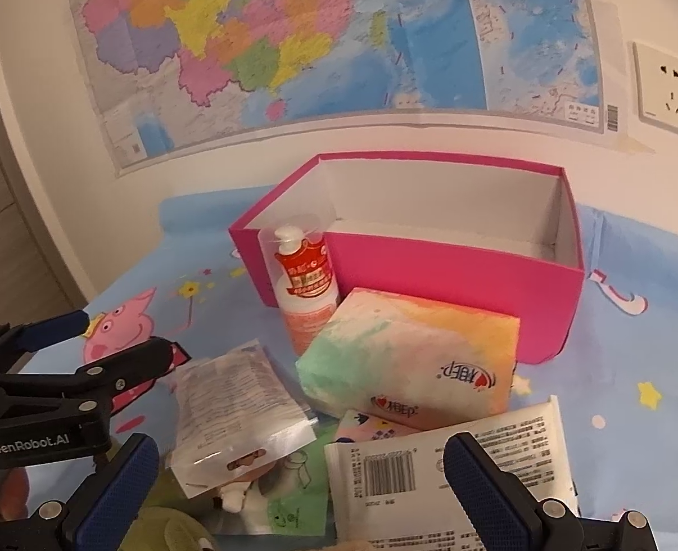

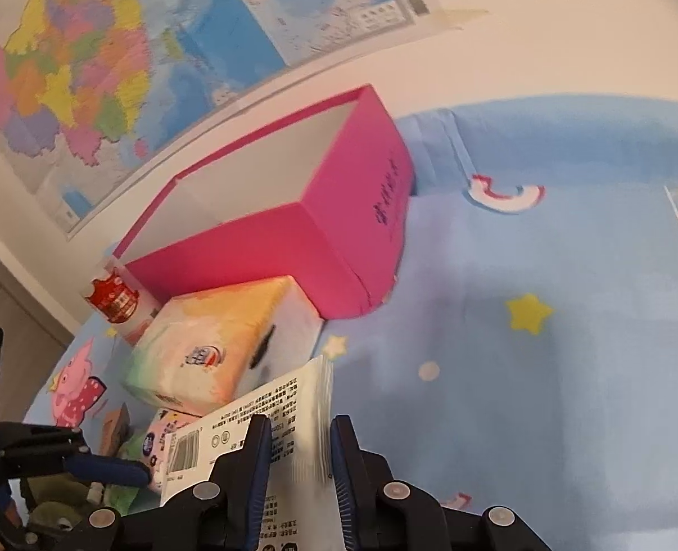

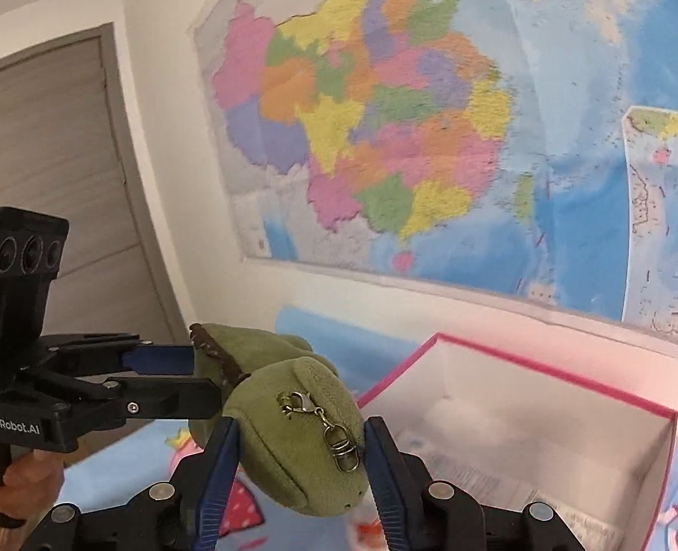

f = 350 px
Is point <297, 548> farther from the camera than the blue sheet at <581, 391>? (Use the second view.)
No.
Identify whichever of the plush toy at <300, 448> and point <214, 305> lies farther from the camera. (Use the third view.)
Point <214, 305>.
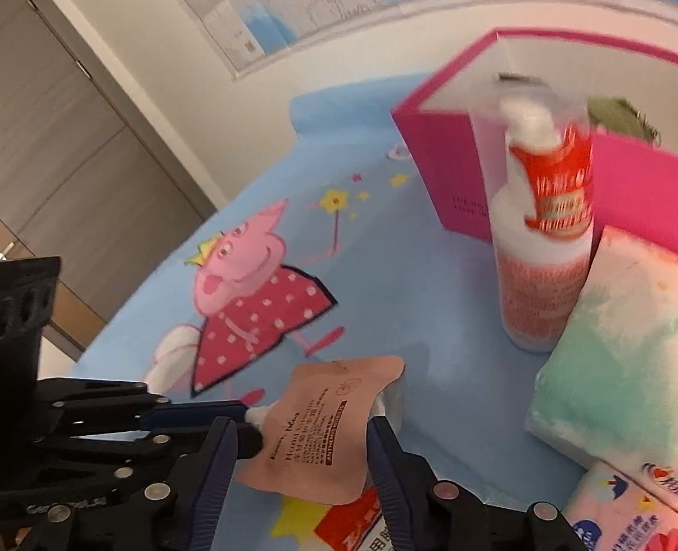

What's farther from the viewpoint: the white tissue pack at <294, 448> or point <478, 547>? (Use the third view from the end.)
The white tissue pack at <294, 448>.
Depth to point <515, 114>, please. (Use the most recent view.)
9.0 cm.
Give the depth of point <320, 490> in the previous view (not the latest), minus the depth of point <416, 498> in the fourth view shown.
3.6 cm.
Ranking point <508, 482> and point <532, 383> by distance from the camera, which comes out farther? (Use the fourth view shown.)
Point <532, 383>.
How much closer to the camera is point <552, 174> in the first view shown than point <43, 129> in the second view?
15.6 cm.
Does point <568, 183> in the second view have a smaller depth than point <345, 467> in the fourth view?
No.
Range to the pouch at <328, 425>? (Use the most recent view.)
12.4 cm.
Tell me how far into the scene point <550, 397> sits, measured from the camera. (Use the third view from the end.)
13.0 cm.
